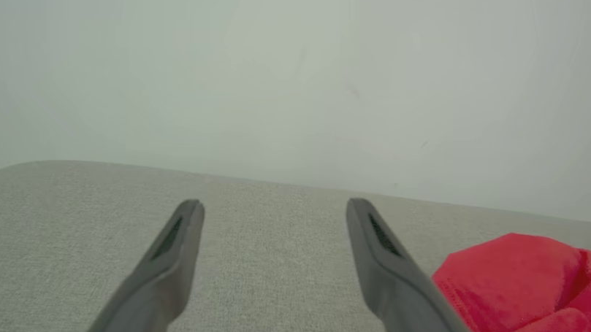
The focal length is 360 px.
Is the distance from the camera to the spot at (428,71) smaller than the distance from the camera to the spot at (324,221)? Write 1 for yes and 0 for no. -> 0
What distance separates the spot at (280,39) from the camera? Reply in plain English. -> About 23.4 inches.
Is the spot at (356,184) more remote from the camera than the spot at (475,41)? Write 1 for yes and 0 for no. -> 1
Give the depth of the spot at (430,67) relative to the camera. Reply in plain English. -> Maybe 25.0 inches.
